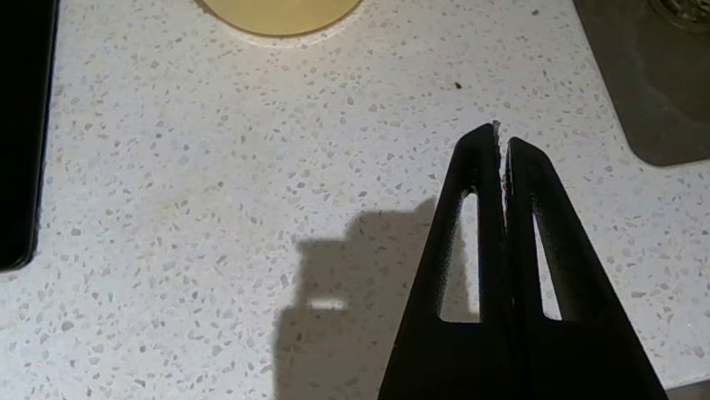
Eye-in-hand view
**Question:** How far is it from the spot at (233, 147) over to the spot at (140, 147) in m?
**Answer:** 0.044

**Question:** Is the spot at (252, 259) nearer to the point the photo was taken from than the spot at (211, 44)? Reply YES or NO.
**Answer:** YES

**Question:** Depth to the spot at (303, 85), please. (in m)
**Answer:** 0.305

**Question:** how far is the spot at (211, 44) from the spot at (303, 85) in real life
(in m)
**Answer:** 0.055

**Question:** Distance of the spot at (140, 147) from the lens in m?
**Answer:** 0.298

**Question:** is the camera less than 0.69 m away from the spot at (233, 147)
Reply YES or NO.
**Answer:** YES

